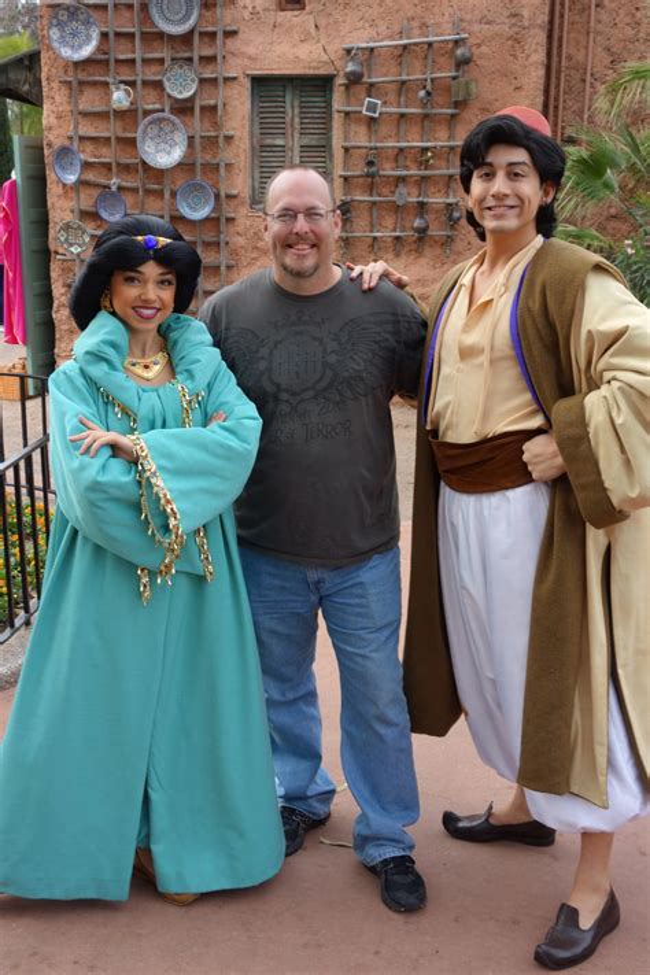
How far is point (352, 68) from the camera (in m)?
8.320
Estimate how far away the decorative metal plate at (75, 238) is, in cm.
907.8
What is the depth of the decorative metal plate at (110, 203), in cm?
900.0
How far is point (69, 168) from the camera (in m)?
8.930
